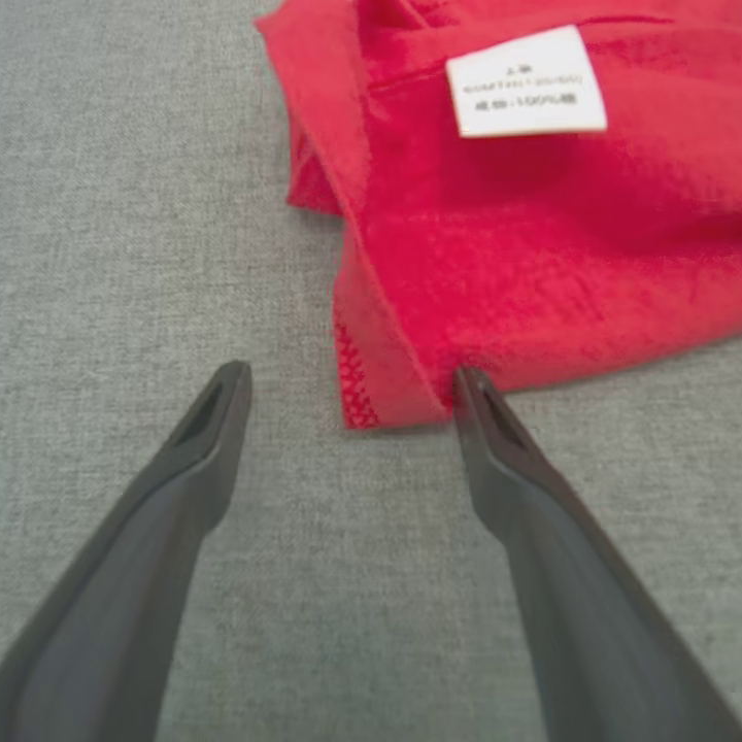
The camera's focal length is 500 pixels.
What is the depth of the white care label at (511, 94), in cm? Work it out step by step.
True size ≈ 2.7 cm
Edge pixels: (454, 107), (593, 76)
Size in pixels = √((593 - 454)² + (107 - 76)²) = 142 px
Distance = focal length × true size / size in pixels = 500 × 2.7 / 142 = 9.5 cm
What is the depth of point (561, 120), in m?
0.092
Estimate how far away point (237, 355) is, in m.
0.116
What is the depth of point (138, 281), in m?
0.124
